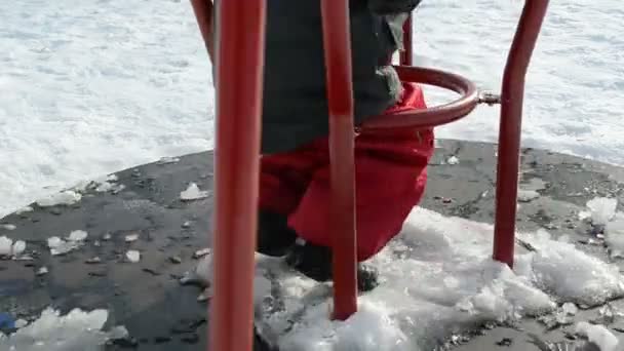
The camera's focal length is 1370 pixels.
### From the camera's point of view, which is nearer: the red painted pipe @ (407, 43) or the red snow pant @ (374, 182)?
red snow pant

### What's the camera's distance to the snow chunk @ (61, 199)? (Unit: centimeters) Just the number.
335.8

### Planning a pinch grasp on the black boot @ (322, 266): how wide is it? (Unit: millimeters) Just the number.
65

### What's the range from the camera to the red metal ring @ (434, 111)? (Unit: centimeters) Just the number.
261.7

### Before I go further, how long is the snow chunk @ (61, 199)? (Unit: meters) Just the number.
0.110

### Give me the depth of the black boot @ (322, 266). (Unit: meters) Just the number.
2.771

